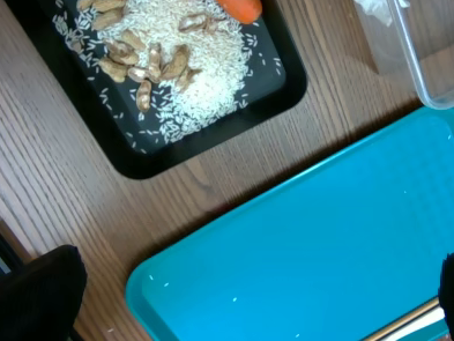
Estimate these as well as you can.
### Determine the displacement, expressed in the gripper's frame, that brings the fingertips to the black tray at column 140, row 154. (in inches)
4.7 inches to the left, 4.1 inches down and 9.6 inches forward

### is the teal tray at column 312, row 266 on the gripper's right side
yes

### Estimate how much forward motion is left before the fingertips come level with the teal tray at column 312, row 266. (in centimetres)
25.0 centimetres

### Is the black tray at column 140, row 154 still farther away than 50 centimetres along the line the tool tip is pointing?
no

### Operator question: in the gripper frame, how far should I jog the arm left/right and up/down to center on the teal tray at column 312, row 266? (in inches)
2.2 inches to the right and 10.0 inches down

